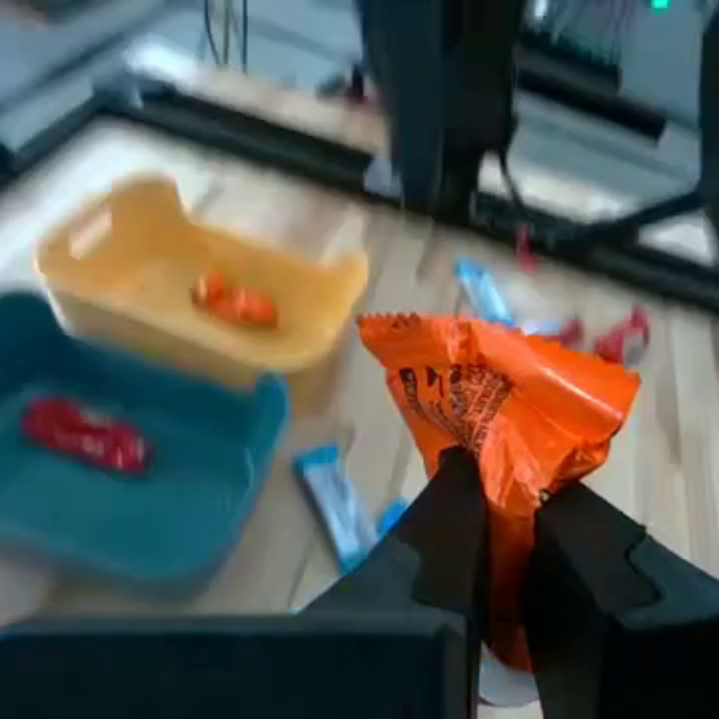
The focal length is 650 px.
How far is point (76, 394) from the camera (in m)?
0.440
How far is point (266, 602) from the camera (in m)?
0.385
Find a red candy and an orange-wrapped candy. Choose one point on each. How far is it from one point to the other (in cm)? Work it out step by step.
Red candy: pixel (64, 428), depth ≈ 41.0 cm
Orange-wrapped candy: pixel (500, 392), depth ≈ 9.8 cm
Gap in the image plane ≈ 24.9 cm
Depth gap = 41.0 - 9.8 = 31.2 cm
Straight-line distance = √(gap in the image plane² + depth gap²) = √(24.9² + 31.2²) = 39.9 cm
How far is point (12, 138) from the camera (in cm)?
58.0
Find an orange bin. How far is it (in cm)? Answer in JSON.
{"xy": [126, 256], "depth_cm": 50.7}
